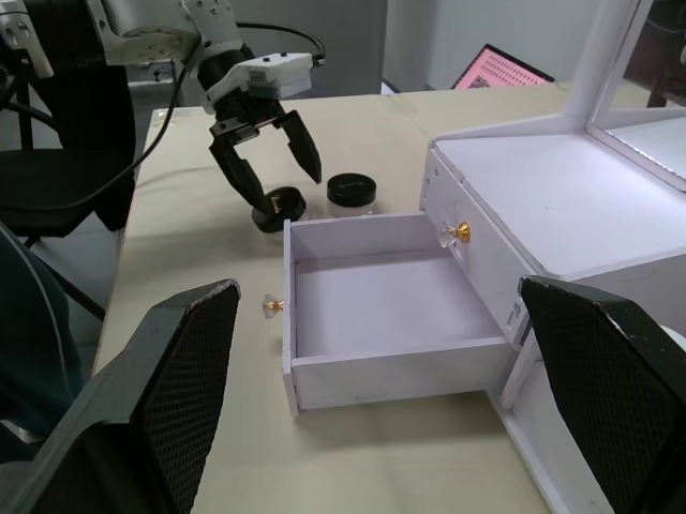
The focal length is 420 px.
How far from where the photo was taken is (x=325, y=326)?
0.309 m

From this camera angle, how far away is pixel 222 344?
3.44 inches

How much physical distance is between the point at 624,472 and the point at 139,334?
0.082 m

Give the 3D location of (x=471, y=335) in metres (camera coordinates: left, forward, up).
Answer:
(-0.088, 0.298, -0.058)

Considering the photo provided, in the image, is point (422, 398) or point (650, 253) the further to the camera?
point (422, 398)

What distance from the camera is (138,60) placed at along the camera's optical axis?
1.131ft

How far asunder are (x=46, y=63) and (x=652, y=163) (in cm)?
42.5

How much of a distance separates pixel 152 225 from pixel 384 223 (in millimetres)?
238

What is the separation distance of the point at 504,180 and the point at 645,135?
0.450 ft

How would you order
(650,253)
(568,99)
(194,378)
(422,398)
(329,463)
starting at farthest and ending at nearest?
(568,99)
(422,398)
(329,463)
(650,253)
(194,378)

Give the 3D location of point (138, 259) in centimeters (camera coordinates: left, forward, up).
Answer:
(18.9, 38.0, -0.6)

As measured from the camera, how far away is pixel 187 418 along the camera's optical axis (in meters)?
0.070

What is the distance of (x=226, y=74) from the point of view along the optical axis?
1.114 feet

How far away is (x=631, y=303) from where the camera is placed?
0.074m

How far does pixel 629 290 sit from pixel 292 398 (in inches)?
7.58

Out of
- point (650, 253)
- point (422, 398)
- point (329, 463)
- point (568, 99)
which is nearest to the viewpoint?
point (650, 253)

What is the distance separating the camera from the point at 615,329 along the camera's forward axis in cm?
7.0

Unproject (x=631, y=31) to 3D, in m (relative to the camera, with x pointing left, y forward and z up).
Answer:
(-0.193, 0.284, 0.150)

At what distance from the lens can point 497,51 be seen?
3.792ft

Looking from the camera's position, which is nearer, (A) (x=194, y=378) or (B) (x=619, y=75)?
(A) (x=194, y=378)

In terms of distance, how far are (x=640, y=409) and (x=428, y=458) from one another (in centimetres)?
20.9

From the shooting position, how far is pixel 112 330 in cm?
31.7

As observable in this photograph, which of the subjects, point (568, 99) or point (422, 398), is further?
point (568, 99)
